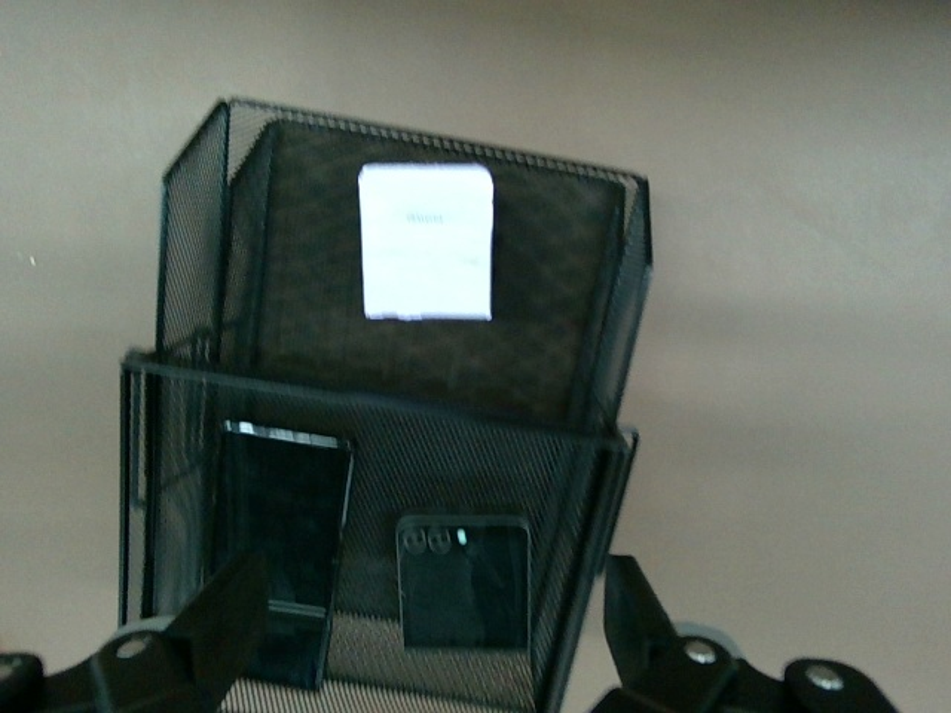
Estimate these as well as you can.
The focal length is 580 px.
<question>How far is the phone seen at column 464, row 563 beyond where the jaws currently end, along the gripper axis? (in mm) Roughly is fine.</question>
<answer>Around 246 mm to go.</answer>
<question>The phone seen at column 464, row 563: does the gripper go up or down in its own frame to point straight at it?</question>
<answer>It's down in the gripper's frame.</answer>
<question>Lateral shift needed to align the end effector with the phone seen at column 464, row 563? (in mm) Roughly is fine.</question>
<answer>That's 2 mm to the right.</answer>
